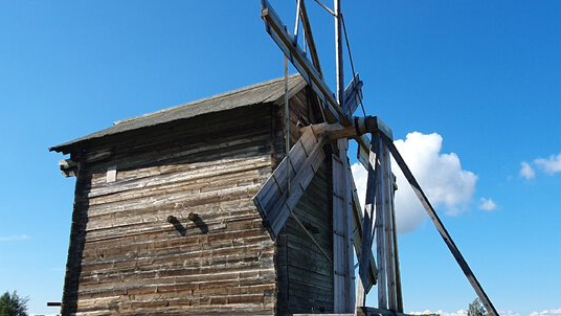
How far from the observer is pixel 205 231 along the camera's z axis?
46.0ft

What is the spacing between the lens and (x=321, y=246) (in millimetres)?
15328

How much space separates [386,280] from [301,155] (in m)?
3.73

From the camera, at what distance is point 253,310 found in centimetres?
1273

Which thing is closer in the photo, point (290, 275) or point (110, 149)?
point (290, 275)

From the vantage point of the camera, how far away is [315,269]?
14671 mm

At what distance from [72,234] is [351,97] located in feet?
30.2

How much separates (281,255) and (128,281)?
473cm

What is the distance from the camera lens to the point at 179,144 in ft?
50.1

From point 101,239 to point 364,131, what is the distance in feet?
26.9

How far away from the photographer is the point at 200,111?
49.3ft

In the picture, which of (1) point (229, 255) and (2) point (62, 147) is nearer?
(1) point (229, 255)

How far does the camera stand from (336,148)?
16.2 meters

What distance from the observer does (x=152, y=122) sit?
51.8 feet

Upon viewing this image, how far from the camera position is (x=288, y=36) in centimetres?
1221

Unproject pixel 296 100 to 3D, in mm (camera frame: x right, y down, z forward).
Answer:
(477, -1582, 15394)

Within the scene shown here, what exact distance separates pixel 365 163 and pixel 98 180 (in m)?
8.32

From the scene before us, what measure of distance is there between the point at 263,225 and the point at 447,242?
14.1 ft

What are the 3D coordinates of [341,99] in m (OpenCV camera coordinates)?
(1.67, -1.53, 14.61)

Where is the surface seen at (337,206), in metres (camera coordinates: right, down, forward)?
(1.71, 1.49, 15.93)
